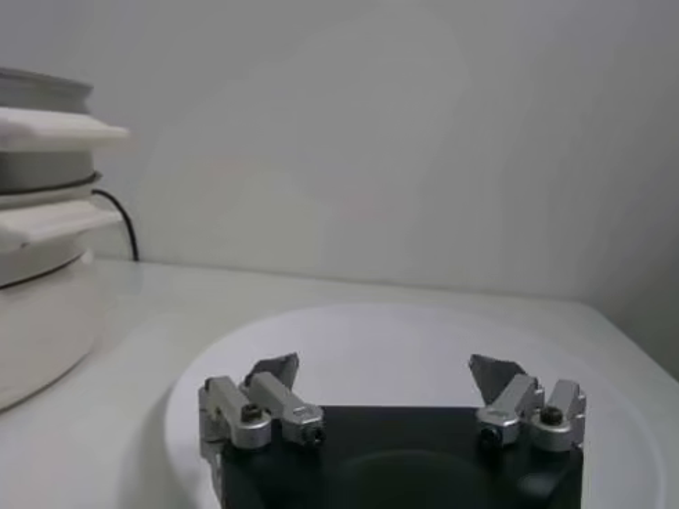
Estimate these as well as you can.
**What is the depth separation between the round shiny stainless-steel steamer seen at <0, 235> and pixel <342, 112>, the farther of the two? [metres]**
Approximately 0.294 m.

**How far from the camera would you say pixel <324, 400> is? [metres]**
The depth is 0.335 m.

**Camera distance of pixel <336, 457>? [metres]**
Approximately 0.136 m.

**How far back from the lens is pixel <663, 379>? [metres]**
About 0.398 m from the camera.

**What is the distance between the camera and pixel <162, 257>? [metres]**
I'd say 0.649 m.

